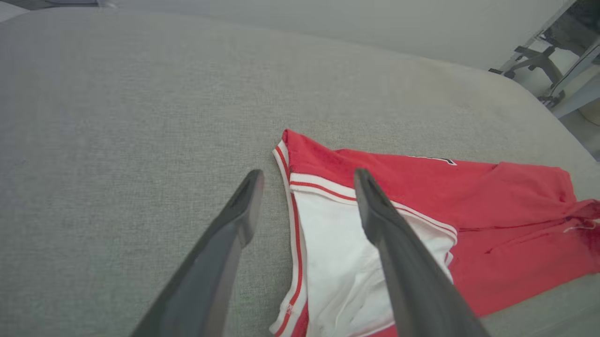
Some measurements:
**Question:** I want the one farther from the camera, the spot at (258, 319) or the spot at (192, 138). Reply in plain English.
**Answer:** Between the spot at (258, 319) and the spot at (192, 138), the object deeper in the scene is the spot at (192, 138).

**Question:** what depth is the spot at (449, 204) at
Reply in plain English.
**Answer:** The estimated depth of the spot at (449, 204) from the camera is 0.234 metres.

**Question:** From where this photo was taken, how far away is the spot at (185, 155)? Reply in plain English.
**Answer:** The distance between the lens and the spot at (185, 155) is 0.194 metres.

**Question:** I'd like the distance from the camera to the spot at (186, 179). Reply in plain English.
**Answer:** The image puts the spot at (186, 179) at a depth of 0.183 metres.

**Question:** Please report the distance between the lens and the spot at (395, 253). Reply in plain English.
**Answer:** By my estimate, the spot at (395, 253) is 0.069 metres from the camera.

